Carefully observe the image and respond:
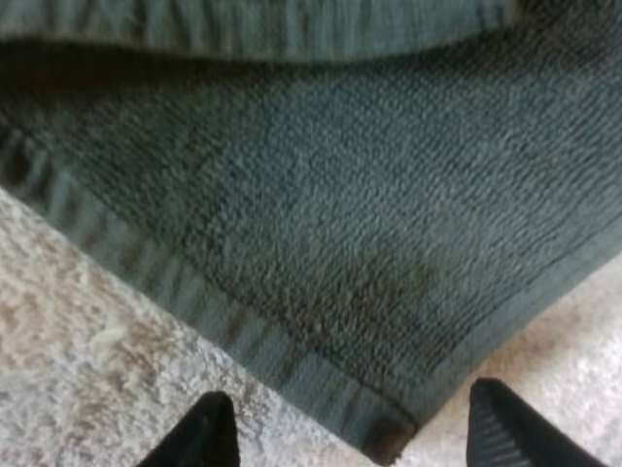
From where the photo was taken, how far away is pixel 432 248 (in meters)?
0.145

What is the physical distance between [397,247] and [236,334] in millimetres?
45

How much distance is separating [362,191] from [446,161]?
0.021 metres

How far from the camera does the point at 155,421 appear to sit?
0.151m

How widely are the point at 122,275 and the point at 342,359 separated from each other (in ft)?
0.188

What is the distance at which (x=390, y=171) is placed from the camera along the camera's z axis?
140 mm

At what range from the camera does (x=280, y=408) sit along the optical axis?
0.152m

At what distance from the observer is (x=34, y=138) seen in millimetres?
134

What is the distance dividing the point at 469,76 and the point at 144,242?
0.278ft

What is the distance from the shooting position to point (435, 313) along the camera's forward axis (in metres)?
0.149

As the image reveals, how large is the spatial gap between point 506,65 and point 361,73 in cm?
3.3

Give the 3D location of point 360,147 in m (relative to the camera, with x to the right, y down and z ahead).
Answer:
(0.008, -0.023, 0.139)

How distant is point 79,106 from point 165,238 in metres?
0.035

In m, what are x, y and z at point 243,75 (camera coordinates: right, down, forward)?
(-0.018, -0.038, 0.134)

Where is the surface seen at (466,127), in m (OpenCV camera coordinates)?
(0.033, -0.027, 0.139)

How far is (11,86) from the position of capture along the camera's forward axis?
0.431 ft

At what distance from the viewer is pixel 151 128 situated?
0.135m

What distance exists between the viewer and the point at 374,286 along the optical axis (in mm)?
146
